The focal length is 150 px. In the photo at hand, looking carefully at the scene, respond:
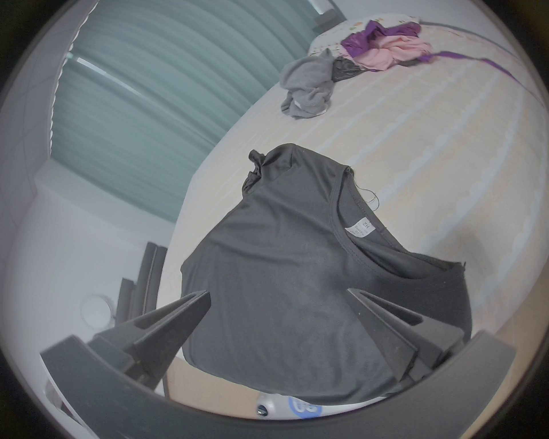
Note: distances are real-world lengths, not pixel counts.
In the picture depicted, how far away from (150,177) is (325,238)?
227.3 cm

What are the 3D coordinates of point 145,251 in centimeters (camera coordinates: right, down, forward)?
(-191.5, 46.5, 176.0)

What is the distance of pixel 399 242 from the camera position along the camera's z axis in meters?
0.124

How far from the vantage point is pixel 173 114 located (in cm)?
110.9

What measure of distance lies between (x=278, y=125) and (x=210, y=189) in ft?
1.338

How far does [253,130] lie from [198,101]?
3.587 ft

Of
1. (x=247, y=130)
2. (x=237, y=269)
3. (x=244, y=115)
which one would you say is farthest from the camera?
(x=244, y=115)

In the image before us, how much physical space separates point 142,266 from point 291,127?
96.94 inches

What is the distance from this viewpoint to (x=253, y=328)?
198 millimetres

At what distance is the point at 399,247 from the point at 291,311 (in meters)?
0.145

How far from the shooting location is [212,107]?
3.821ft

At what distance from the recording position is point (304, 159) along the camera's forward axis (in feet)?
0.840

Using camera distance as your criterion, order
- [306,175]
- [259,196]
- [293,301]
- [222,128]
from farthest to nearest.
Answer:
1. [222,128]
2. [259,196]
3. [306,175]
4. [293,301]

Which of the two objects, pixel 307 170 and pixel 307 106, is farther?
pixel 307 106

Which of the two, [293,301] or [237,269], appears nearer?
[293,301]

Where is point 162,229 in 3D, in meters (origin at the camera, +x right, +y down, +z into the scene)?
(-1.847, 0.156, 2.090)

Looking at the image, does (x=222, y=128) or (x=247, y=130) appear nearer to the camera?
(x=247, y=130)

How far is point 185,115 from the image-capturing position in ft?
3.766

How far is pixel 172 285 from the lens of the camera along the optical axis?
543 millimetres

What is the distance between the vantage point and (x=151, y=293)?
1527 millimetres

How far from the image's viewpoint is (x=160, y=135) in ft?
4.013

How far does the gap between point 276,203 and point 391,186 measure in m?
0.185

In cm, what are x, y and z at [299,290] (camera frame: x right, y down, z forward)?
(3.3, 9.0, 17.7)
